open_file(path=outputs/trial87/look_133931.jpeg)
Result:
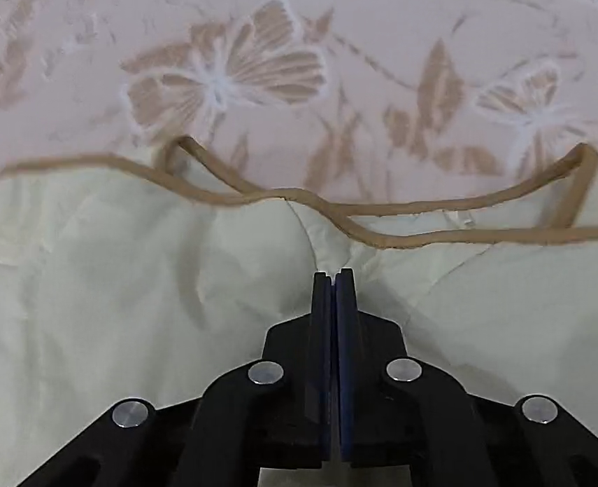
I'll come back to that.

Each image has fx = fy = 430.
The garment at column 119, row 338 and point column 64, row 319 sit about 3.5 cm from each other.
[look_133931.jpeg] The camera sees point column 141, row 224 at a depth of 17.3 cm.
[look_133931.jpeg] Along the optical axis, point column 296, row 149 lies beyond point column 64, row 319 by 2.8 cm.
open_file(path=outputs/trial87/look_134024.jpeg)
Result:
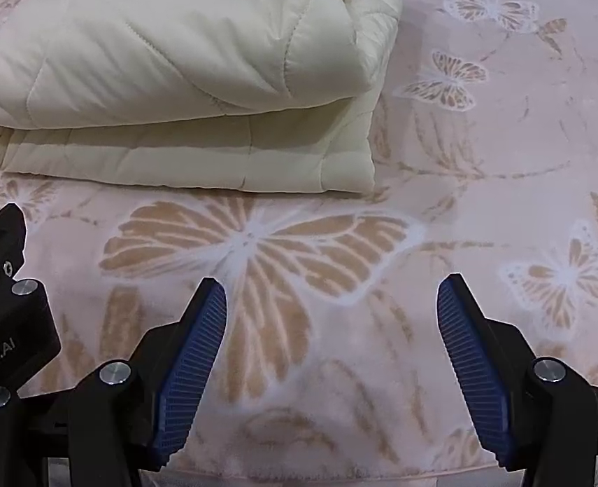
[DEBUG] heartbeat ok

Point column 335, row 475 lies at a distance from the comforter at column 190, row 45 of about 18.0 cm.
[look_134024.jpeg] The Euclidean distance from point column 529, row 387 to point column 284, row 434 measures 12.1 cm.
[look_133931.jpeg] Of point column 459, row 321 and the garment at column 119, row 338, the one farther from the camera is the garment at column 119, row 338.
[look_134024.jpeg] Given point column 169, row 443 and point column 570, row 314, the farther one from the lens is point column 570, row 314.
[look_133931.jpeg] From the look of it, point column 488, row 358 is 12.4 cm from the camera.
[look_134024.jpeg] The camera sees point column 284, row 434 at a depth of 17.1 cm.
